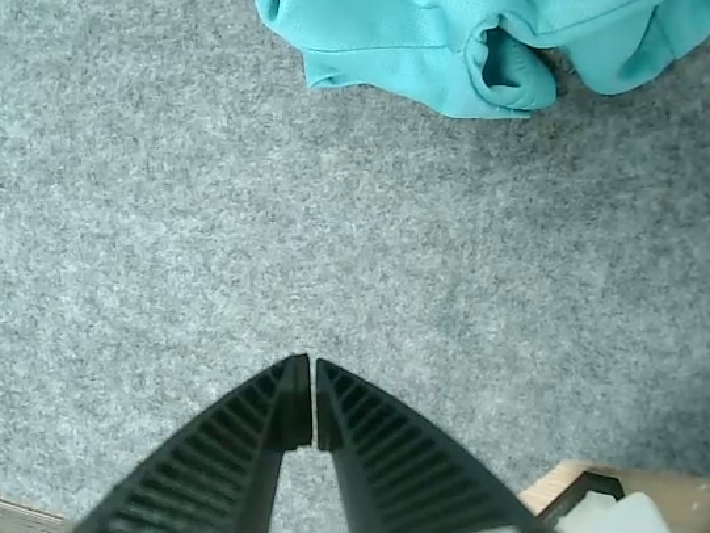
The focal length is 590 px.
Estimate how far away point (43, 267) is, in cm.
27.5
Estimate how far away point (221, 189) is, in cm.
25.1
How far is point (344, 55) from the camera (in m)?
0.207
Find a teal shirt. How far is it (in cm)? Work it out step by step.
Position in the image: (492, 21)
Edge pixels: (280, 36), (709, 36)
Span in the image = 709 - 280 = 429 px
Actual span: about 14.1 cm
Depth = focal length * actual span / span in the image = 590 * 14.1 / 429 = 19.4 cm
